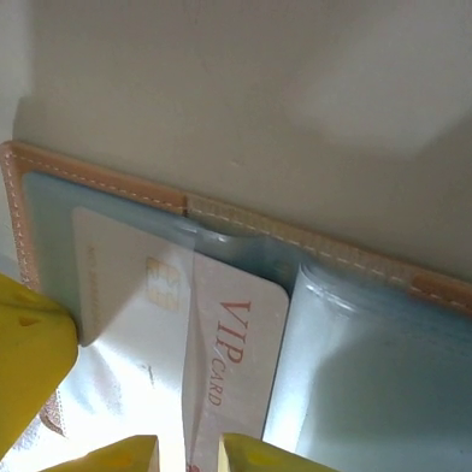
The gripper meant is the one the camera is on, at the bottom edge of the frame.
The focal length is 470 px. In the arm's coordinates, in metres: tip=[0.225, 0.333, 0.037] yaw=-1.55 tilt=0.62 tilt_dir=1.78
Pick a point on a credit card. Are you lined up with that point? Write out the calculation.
Credit card: at (125, 289)
Where the gripper would land if lowered straight down: (235, 404)
Gap right in the picture ~ -0.032 m
Gap up in the picture ~ 0.019 m
Picture right, in the arm's axes = (cos(yaw), sin(yaw)) = (cos(-1.55), sin(-1.55)) = (0.021, -1.000)
Picture up, in the arm's axes = (-sin(yaw), cos(yaw)) = (1.000, 0.021)
Move = gap right * picture right + gap up * picture up = -0.032 * (0.021, -1.000) + 0.019 * (1.000, 0.021) = (0.018, 0.032) m
Goal = tip + move = (0.225, 0.333) + (0.018, 0.032) = (0.243, 0.365) m
Distance to move = sqrt(0.018**2 + 0.032**2) = 0.037 m
Lined up (within 0.02 m)? 0.037 >= 0.02, so no
